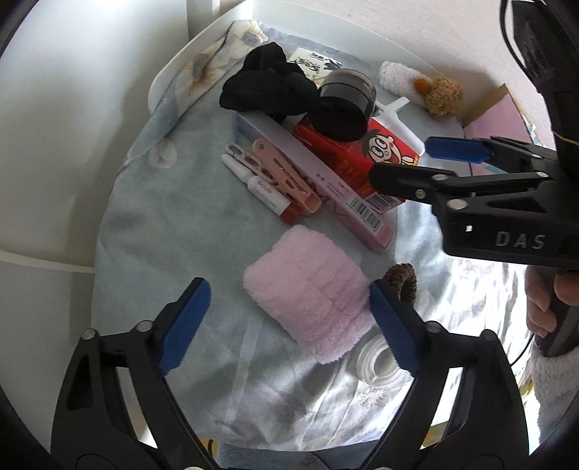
Distance of the pink fluffy cloth @ (307, 293) from the lens in cm? 10.5
What distance is the long pink box @ (325, 180) from the camera at in cm? 12.8
Say whether the tube @ (260, 191) sits closer to the lens than the spot at pixel (291, 325) does. Yes or no? No.
